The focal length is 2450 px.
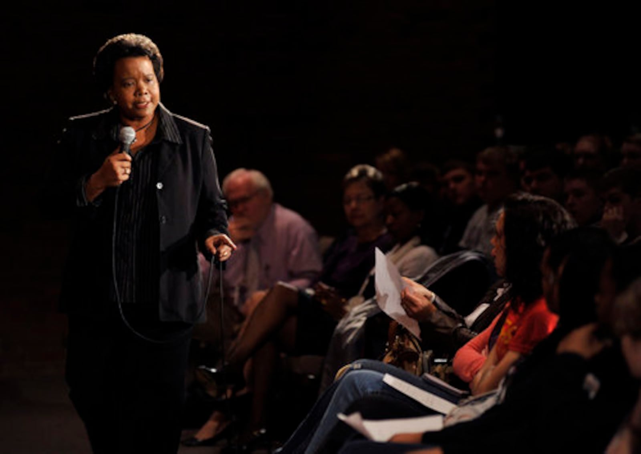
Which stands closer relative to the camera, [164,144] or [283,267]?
[164,144]

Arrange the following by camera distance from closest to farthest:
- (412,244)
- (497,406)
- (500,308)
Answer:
(497,406) → (500,308) → (412,244)

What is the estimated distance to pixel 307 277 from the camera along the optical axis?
11984 millimetres

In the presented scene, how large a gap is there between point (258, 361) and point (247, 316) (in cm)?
62

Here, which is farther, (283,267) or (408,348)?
(283,267)

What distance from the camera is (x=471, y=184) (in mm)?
13797

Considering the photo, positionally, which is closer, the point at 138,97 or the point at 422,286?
the point at 138,97

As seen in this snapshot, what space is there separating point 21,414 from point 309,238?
166cm

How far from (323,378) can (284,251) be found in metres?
2.04

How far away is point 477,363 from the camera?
23.5 feet

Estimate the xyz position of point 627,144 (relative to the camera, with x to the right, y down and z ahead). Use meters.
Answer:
(1.48, -0.40, 11.80)

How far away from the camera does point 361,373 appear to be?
6.82 m

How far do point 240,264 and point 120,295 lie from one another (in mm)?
5112

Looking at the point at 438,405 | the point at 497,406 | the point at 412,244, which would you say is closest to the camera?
the point at 497,406

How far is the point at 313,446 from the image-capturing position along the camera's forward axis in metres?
6.81

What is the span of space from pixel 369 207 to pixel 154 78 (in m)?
4.30

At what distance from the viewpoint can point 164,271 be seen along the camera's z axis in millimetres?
6898

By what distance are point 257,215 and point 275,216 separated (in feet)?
0.43

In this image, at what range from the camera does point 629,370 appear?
15.9 feet

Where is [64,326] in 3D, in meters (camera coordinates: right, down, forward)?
(-1.47, 0.57, 14.07)

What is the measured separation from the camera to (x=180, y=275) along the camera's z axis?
6984mm

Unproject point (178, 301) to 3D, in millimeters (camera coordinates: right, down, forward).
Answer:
(-403, 212, 6910)

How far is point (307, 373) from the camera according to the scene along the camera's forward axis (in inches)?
429
